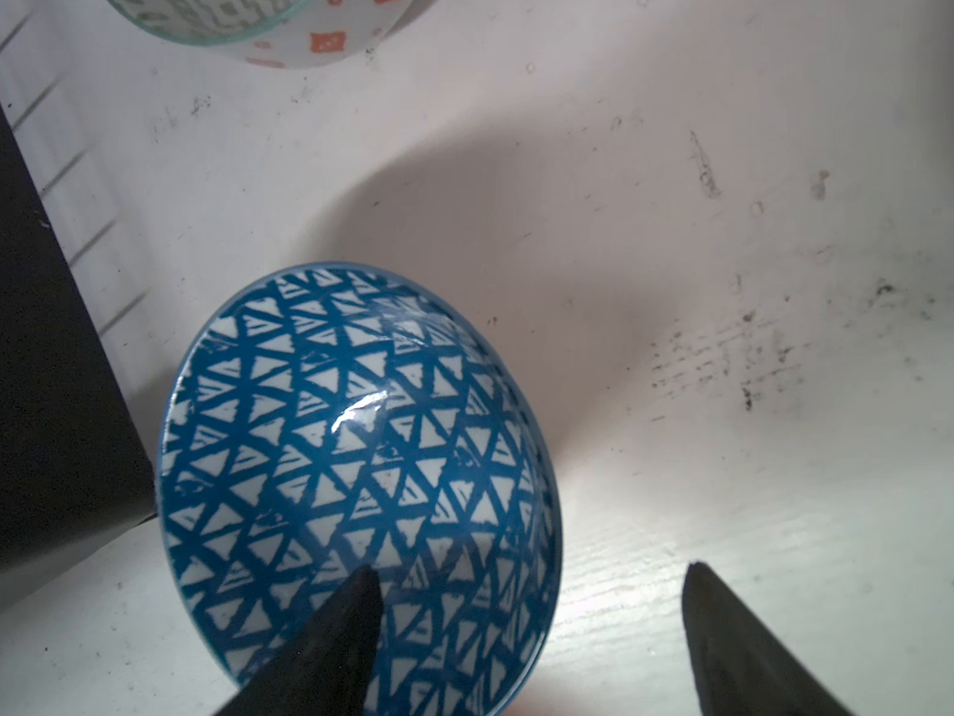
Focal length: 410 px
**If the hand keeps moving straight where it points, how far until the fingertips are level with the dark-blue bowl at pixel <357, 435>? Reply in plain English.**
57 millimeters from the fingertips.

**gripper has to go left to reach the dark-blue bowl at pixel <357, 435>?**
Yes

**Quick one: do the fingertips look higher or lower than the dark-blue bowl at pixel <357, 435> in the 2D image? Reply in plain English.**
In the 2D image, the fingertips appear lower than the dark-blue bowl at pixel <357, 435>.

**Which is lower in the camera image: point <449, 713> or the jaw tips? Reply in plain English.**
In the camera image, point <449, 713> appears lower than the jaw tips.

